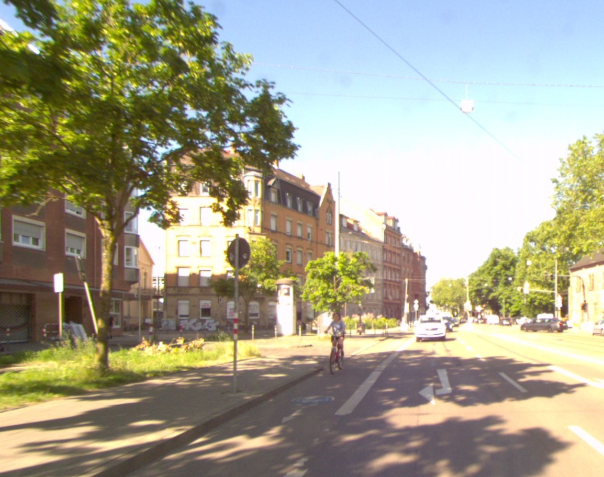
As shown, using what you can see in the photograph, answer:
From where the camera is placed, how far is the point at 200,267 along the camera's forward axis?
189 feet

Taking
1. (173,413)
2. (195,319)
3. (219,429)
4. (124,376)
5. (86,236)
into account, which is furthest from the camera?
(195,319)

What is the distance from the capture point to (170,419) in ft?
24.7

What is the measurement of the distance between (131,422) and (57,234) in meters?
29.2

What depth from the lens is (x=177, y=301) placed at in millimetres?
57447

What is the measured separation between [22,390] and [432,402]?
308 inches

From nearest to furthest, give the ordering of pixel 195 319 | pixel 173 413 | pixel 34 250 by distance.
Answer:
pixel 173 413
pixel 34 250
pixel 195 319

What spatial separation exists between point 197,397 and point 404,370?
6.26 metres

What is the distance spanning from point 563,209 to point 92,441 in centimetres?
4759

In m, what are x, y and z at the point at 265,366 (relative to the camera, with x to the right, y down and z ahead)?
(-1.00, 3.94, 14.88)

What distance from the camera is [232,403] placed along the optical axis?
890 cm

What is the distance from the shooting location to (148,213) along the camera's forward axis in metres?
12.3

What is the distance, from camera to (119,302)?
133 feet

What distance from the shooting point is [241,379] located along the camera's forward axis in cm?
1192

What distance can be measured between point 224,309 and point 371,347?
33502 mm

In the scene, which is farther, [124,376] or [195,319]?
[195,319]

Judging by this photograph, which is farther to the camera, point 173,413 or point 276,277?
point 276,277

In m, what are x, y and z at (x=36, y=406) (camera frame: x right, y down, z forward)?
(-4.09, 2.77, 8.60)

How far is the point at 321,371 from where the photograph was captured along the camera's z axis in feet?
45.4

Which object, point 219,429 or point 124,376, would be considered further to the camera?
point 124,376

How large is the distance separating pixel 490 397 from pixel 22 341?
98.6ft

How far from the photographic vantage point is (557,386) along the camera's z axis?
8843mm

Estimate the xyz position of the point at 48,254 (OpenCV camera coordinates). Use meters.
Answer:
(-14.30, 1.33, 33.25)
